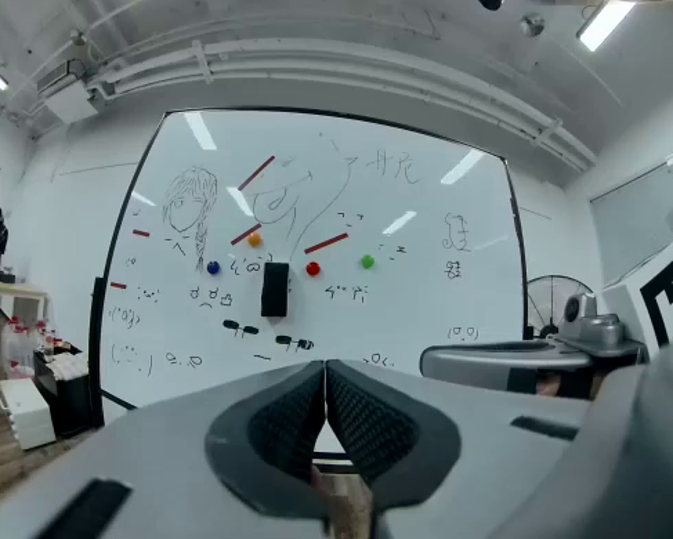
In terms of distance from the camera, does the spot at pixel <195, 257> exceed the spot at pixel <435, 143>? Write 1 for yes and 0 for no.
0
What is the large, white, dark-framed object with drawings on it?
A whiteboard
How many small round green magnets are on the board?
There is one round green magnet.
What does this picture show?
A wide-angle view past a gripper's dark jaws shows a whiteboard covered in doodles and colourful magnets, in a white room with exposed ceiling pipes.
